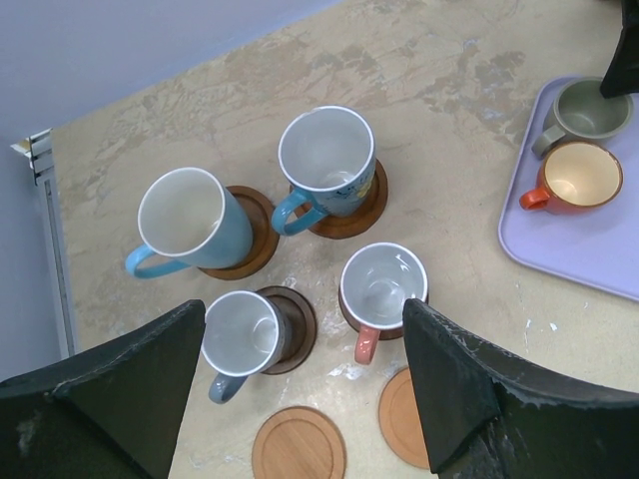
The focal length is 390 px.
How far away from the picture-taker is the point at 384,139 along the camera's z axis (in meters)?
0.446

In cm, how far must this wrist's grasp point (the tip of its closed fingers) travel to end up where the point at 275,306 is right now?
18.3

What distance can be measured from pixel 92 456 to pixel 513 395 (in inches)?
3.11

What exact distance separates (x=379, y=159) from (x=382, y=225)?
7.9 centimetres

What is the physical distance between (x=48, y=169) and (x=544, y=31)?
667 millimetres

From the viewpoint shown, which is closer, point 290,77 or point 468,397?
point 468,397

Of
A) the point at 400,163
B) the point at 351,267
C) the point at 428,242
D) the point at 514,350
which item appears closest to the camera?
the point at 351,267

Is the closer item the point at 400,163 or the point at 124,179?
the point at 400,163

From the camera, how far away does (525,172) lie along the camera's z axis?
0.404 m

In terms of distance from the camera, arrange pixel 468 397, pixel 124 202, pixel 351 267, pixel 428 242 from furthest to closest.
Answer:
pixel 124 202 → pixel 428 242 → pixel 351 267 → pixel 468 397

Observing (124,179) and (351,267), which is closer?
(351,267)

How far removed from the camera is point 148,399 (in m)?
0.098

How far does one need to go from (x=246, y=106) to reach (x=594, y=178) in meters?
0.390

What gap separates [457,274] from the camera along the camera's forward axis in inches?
15.37

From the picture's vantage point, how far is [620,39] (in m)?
0.311

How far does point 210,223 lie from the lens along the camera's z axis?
43.2 cm

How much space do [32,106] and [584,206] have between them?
25.82 inches

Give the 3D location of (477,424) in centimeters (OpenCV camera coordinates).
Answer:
(3.1, 3.7, 7.9)

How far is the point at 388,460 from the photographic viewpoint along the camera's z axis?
35.5cm

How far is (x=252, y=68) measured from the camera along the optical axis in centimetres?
50.9

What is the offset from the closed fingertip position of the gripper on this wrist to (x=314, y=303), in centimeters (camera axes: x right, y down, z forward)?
(-0.3, 3.9, 25.9)

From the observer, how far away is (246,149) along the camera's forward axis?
47.5 centimetres

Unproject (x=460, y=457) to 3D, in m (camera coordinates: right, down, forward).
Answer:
(0.031, 0.050, 0.089)

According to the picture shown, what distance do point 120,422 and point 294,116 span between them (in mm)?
438

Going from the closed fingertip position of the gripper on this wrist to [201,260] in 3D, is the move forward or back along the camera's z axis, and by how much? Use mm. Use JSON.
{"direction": "forward", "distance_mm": 203}

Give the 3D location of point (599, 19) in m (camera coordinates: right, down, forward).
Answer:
(0.315, -0.256, 0.441)

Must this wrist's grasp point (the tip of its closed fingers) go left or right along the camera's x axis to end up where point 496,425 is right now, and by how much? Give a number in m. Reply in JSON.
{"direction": "right", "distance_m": 0.040}
